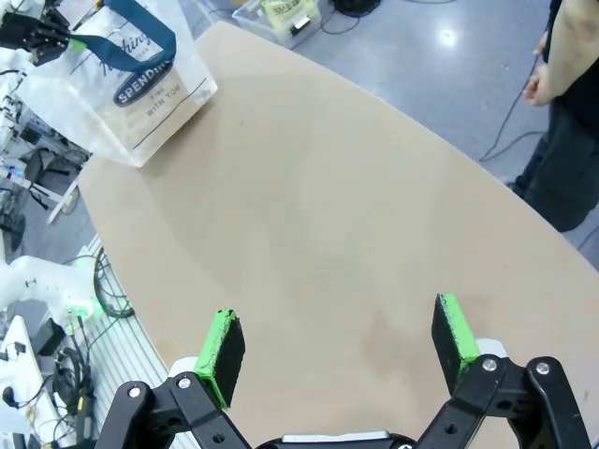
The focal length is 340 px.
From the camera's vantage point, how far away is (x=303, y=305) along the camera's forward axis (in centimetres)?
48.5

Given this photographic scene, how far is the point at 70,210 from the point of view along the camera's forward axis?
1.71 m

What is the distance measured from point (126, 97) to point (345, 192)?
1.408 feet

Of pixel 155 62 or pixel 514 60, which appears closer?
pixel 155 62

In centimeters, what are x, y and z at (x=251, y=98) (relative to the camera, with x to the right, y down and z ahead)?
(-11.0, -27.1, 66.0)

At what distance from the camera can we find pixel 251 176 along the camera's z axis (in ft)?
1.94

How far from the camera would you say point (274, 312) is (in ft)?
1.62

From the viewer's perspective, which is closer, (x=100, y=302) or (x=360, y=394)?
(x=360, y=394)

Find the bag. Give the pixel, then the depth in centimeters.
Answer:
(132, 79), 51.6 centimeters

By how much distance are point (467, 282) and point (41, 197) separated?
2.31 meters

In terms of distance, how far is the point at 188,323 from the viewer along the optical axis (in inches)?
20.75

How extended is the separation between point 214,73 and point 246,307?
21.56 inches

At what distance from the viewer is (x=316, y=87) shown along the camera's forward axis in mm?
618

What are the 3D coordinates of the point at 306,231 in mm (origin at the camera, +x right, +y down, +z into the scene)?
(3, 2, 524)

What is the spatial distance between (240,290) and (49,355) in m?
0.78

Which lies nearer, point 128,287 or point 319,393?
point 319,393

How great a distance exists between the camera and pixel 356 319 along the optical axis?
17.96 inches

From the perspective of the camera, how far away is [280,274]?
0.51m
